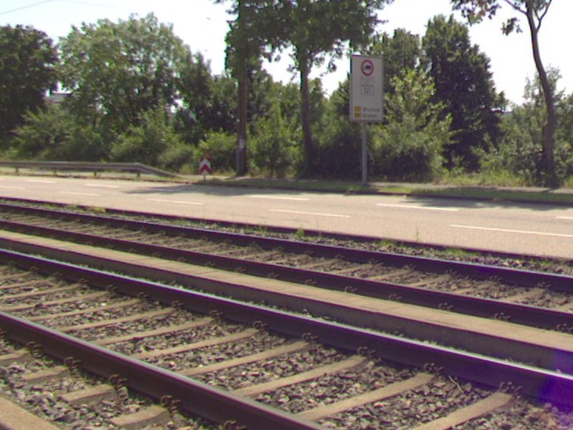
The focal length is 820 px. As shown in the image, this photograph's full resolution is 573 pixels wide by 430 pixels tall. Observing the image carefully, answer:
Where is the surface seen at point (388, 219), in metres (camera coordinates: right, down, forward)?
(2.13, 0.11, 17.28)

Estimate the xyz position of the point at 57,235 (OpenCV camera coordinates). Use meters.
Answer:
(-3.53, 0.28, 14.41)

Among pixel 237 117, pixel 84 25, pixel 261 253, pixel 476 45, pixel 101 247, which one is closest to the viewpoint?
pixel 261 253

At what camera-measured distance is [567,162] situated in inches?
1155

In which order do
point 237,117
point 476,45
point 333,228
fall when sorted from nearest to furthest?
point 333,228, point 237,117, point 476,45

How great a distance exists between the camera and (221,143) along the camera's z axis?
4499 cm

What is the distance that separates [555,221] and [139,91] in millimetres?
41484

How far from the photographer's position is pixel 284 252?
1204 centimetres

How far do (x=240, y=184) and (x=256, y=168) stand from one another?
731 centimetres

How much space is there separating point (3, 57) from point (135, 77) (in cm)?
1448

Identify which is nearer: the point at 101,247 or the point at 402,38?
the point at 101,247

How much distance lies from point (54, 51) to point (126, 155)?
20514mm

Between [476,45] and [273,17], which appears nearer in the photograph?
[273,17]

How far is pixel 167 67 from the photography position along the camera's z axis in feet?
172

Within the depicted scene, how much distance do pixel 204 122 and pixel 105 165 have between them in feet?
32.4

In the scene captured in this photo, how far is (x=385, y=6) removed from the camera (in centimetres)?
3381

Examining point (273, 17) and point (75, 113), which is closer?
point (273, 17)

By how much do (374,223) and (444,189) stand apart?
14.9 m

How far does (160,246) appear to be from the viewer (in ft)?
44.2

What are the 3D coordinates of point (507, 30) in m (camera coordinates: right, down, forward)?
(8.21, -6.68, 29.59)

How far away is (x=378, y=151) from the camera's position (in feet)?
120

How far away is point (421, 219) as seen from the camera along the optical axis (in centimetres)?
1719

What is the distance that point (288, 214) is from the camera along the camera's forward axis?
1906 cm
